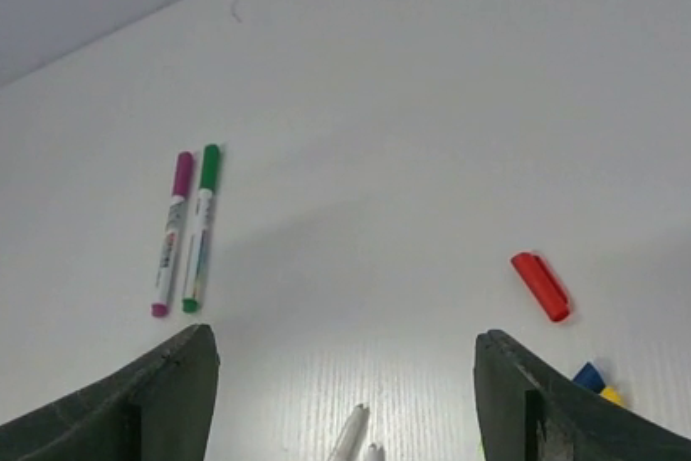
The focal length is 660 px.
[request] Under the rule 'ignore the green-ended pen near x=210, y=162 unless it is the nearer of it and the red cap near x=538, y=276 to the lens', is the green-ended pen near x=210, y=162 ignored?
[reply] yes
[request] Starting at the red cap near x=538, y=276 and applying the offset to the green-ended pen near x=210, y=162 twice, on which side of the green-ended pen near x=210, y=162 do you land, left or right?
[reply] left
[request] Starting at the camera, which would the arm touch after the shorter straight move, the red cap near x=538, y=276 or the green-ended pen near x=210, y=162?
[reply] the red cap
